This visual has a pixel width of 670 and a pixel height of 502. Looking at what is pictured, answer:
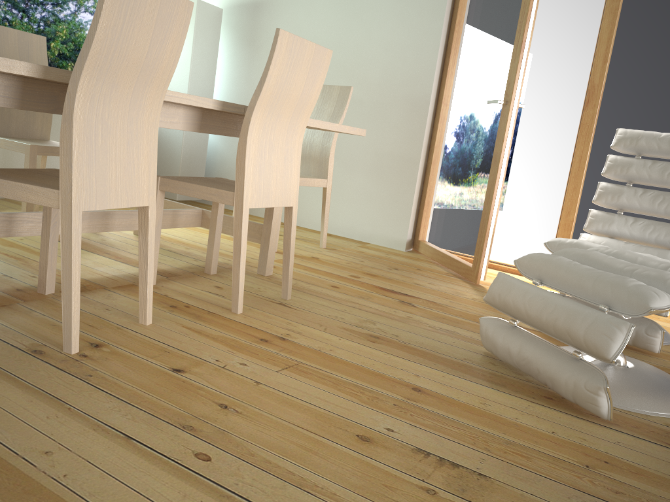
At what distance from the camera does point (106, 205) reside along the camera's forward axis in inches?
64.5

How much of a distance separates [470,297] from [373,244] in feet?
4.21

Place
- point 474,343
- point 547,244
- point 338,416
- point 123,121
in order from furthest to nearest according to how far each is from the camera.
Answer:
point 547,244
point 474,343
point 123,121
point 338,416

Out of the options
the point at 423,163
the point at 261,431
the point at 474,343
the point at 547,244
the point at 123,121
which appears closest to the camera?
the point at 261,431

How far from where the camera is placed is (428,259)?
3.82 m

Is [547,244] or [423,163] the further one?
[423,163]

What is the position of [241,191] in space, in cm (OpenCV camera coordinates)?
(-34, -15, 207)

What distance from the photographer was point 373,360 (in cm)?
186

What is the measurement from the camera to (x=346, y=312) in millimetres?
2345

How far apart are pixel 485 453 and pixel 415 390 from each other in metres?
0.34

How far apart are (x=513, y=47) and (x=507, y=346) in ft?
6.08

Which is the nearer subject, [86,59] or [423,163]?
[86,59]

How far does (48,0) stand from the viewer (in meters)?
4.18

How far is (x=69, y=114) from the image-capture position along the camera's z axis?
1489 mm

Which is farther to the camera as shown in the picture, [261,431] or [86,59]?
[86,59]

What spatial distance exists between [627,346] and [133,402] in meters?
2.05

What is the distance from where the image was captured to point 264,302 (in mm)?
2321

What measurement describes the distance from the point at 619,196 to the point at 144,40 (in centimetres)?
246

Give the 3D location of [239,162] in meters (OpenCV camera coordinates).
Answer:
(-0.34, -0.25, 2.07)

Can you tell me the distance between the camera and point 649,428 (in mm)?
1653

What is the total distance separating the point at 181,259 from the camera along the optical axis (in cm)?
282

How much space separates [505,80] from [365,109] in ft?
3.86

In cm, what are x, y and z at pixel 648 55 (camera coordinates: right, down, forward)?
(180, -102, 332)
